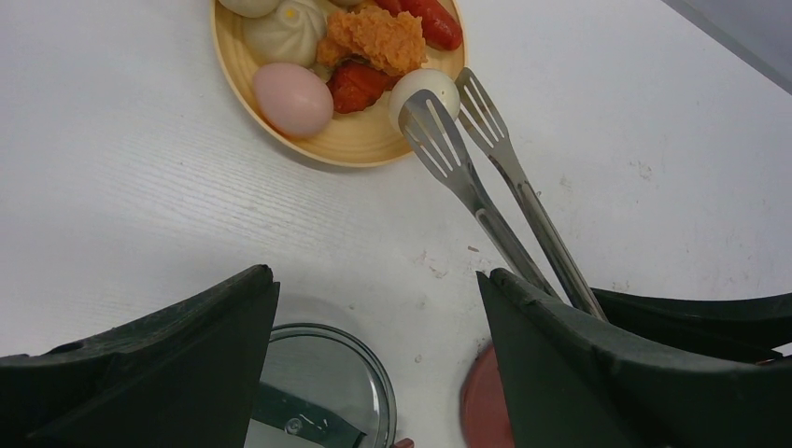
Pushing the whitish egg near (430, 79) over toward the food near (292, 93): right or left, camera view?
left

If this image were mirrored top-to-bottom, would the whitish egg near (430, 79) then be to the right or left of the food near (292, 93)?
right

